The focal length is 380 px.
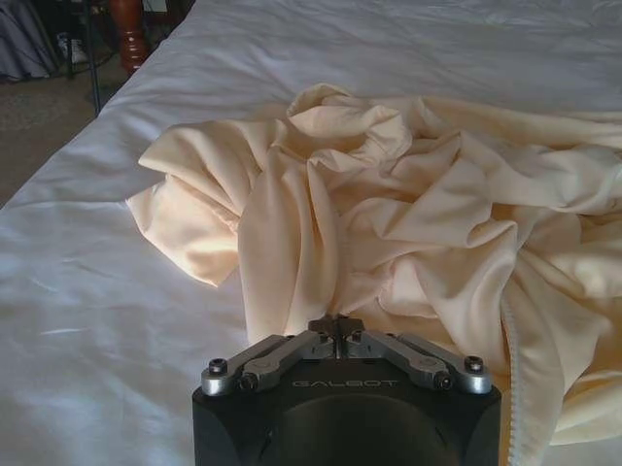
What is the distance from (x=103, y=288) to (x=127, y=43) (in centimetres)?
112.8

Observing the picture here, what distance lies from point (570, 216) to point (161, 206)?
1.005ft

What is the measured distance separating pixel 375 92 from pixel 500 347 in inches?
16.94

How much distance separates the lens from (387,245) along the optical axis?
256 mm

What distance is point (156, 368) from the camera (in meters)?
0.215

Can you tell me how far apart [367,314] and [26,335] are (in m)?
0.202

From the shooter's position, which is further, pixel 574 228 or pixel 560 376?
pixel 574 228

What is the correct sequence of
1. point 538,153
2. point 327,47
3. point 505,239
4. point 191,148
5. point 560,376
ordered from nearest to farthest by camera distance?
point 560,376 → point 505,239 → point 191,148 → point 538,153 → point 327,47

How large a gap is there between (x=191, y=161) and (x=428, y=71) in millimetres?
490

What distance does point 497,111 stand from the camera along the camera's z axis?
16.12 inches

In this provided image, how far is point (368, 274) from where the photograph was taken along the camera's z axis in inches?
10.01

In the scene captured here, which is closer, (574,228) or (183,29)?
(574,228)

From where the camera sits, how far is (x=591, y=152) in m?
0.313

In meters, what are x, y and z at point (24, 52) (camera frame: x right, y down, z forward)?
(-1.556, -1.004, 2.054)

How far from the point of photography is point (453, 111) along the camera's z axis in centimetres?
43.0

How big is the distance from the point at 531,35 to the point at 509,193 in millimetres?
829

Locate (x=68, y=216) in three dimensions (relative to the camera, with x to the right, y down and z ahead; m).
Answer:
(-0.191, -0.017, 0.297)

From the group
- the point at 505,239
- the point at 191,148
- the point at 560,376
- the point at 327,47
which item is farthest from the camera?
the point at 327,47

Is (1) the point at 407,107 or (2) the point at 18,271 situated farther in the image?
(1) the point at 407,107

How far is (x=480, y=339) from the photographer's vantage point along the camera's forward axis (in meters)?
0.211

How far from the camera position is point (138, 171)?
1.159 ft

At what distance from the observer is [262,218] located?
0.859 feet

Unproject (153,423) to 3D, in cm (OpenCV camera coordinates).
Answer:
(-8.1, 9.4, 19.3)
